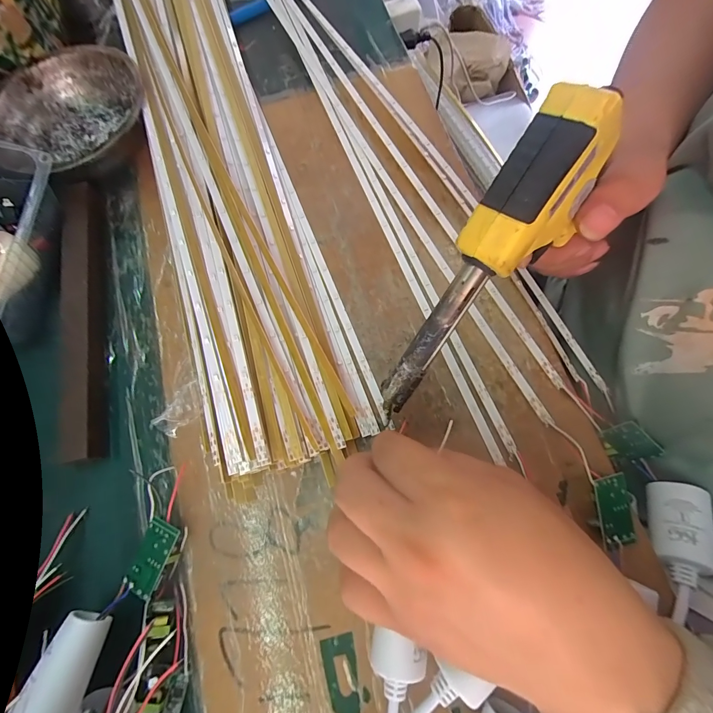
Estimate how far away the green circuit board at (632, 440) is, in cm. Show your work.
Endpoints: (604, 446), (662, 447)
True span ≈ 3.6 cm
Apparent span = √((662 − 604)² + (447 − 446)²) = 58 px
Focal length ≈ 350 px
Depth = focal length × true span / apparent span = 350 × 3.6 / 58 = 21.7 cm
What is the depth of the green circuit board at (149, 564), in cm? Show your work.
Endpoints: (167, 522), (134, 595)
True span ≈ 4.6 cm
Apparent span = √((167 − 134)² + (595 − 522)²) = 80 px
Depth = focal length × true span / apparent span = 350 × 4.6 / 80 = 20.1 cm
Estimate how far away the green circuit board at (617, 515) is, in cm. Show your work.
Endpoints: (608, 475), (623, 546)
True span ≈ 4.0 cm
Apparent span = √((623 − 608)² + (546 − 475)²) = 73 px
Depth = focal length × true span / apparent span = 350 × 4.0 / 73 = 19.2 cm
